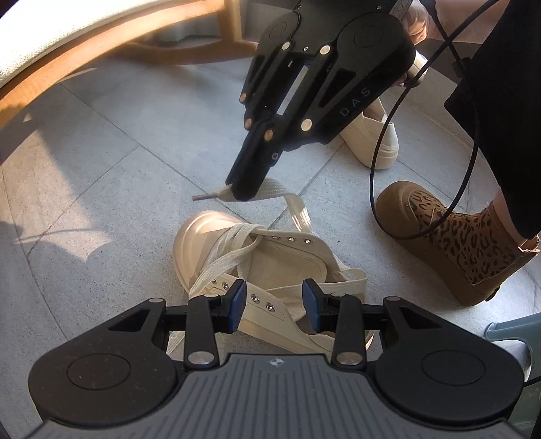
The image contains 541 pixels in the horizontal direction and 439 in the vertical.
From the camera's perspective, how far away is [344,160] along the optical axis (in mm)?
433

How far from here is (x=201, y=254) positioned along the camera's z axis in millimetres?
252

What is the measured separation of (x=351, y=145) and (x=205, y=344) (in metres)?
0.440

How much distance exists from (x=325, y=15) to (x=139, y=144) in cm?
40.6

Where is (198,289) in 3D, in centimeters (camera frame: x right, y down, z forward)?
(-7.7, 6.4, 23.7)

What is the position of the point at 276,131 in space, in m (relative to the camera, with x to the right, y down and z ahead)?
(0.000, -0.057, 0.147)

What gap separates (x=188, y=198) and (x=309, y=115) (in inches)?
10.65

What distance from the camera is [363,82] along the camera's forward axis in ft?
0.334

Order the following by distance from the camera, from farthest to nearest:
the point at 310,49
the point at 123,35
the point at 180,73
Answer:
the point at 180,73 > the point at 123,35 > the point at 310,49

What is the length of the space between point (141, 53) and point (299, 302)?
2.686ft

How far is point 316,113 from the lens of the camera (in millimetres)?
124

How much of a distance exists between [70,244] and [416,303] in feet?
1.721

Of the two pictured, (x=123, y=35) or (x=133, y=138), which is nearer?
(x=123, y=35)

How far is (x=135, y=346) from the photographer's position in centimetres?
6.1

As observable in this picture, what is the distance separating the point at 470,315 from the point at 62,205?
720 mm

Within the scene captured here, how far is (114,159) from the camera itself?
14.92 inches

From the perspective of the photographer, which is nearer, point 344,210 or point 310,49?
point 310,49

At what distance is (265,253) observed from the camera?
0.821ft

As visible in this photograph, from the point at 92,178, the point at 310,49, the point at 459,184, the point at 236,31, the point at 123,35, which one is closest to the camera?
the point at 310,49

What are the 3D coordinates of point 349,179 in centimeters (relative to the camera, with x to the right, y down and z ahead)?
(12.4, -7.7, 41.1)

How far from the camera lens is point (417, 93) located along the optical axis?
567 mm

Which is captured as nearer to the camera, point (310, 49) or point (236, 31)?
point (310, 49)

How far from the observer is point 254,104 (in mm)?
162
